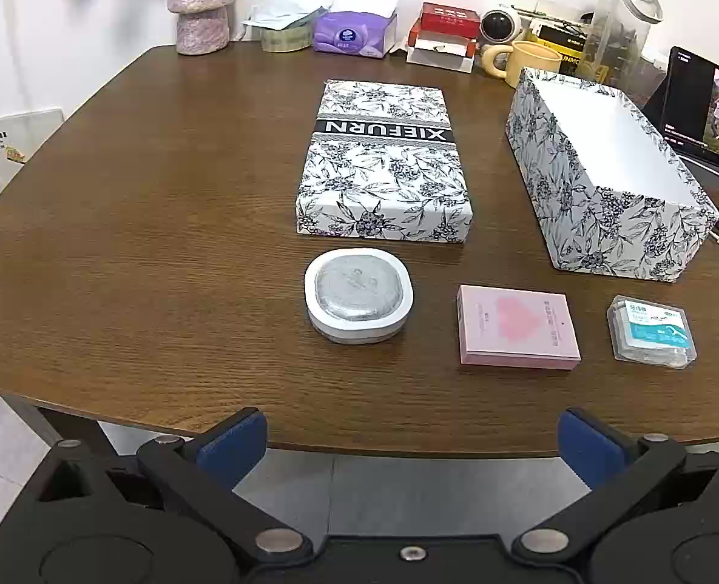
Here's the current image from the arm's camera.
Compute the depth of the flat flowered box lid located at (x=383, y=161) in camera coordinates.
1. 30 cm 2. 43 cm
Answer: 2.
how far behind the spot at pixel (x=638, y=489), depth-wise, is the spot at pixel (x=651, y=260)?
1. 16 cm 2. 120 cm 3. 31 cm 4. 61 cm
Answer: 3.
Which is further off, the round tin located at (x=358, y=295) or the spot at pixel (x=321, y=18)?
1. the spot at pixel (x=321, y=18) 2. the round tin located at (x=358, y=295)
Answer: 1.
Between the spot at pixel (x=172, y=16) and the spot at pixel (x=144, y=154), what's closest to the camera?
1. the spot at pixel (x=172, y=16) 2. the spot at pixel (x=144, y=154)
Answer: 2.
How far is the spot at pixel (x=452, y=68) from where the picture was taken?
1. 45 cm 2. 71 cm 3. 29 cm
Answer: 2.
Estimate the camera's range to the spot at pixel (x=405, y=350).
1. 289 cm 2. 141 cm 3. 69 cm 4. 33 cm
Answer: 4.
